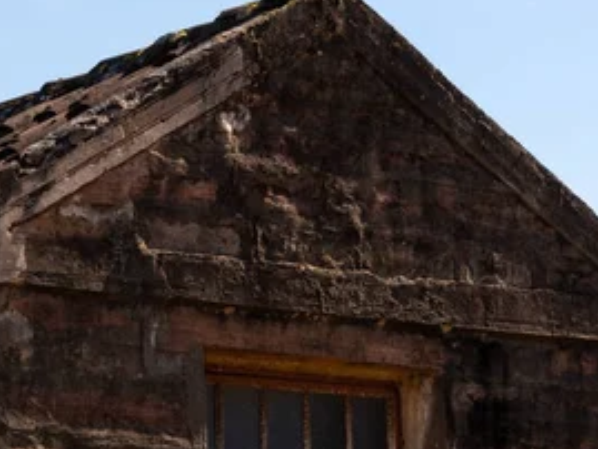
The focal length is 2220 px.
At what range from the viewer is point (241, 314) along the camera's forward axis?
9642mm

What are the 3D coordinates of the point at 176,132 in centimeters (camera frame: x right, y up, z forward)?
(-53, 40, 959)

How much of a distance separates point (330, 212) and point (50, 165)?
149cm

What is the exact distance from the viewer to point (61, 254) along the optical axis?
30.0 feet

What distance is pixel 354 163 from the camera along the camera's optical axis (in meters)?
10.2

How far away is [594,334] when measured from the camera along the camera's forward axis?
10.7 metres

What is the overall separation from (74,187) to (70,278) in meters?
0.39

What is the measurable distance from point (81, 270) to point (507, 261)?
7.63 feet

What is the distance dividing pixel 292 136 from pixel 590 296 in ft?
5.85

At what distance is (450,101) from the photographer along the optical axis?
34.2ft

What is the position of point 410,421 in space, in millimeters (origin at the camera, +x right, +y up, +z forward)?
(509, -901, 10232)

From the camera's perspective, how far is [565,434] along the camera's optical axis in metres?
10.6

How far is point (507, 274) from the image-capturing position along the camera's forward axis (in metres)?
10.5

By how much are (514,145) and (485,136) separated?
0.17m

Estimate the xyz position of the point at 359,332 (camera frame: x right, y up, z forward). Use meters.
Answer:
(0.27, -0.48, 10.00)

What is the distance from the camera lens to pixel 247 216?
975 centimetres

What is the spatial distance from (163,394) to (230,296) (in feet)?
1.78

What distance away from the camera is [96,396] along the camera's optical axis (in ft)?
30.1
